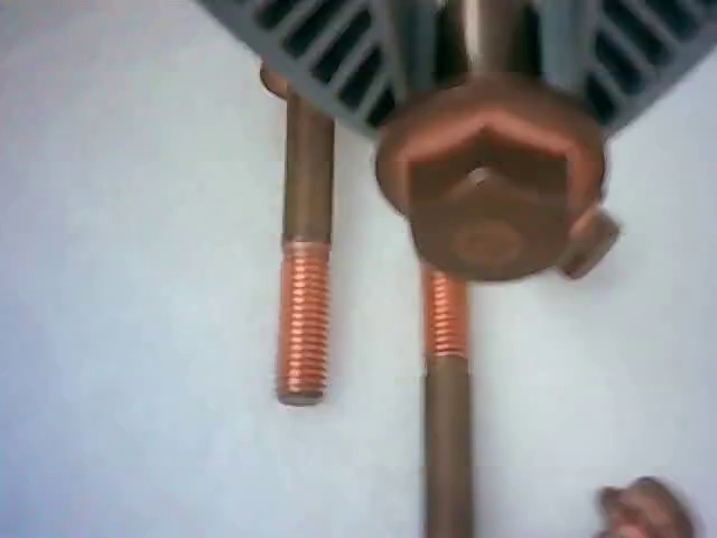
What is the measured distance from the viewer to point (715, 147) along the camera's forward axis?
0.638 feet

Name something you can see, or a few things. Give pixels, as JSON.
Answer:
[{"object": "held bolt", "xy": [490, 191]}]
